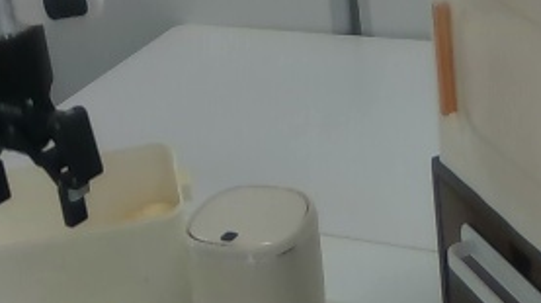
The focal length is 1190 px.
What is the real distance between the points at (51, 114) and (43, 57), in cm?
4.5
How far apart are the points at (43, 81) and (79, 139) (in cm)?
5.4
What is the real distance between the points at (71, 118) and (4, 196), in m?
0.14
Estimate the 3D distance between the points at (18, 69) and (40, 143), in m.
0.07
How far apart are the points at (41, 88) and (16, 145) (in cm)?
5.9
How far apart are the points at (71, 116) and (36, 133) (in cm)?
3.9
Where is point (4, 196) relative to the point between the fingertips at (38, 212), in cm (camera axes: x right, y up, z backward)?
-3.4, 1.5, -2.2
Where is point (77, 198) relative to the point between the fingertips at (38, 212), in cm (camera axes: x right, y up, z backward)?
4.2, 0.8, 4.5
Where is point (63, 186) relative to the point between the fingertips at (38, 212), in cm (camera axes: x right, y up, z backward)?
3.4, 1.6, 5.7
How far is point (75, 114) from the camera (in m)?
0.94
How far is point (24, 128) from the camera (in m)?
0.95
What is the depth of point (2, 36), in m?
0.91
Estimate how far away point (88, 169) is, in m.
0.96
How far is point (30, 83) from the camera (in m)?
0.93
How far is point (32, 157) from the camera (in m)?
0.96
